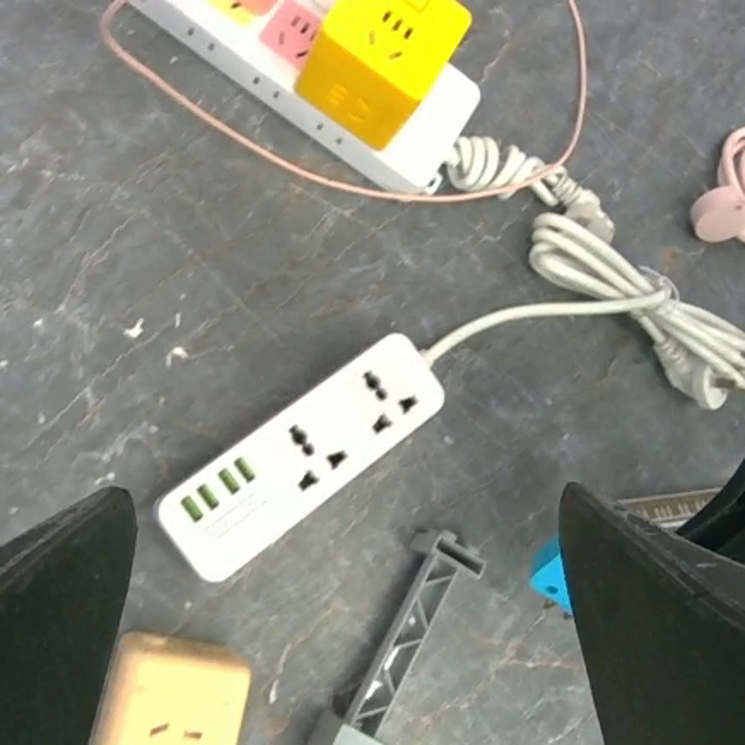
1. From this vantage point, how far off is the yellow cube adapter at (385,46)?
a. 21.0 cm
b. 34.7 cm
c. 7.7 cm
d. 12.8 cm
b. 34.7 cm
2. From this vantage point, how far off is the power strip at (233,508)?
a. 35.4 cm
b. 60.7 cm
a. 35.4 cm
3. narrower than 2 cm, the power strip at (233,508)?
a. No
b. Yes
a. No
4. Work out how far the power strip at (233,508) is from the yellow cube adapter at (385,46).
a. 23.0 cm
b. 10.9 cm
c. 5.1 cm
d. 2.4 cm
a. 23.0 cm
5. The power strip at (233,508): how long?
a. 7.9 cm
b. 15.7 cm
b. 15.7 cm
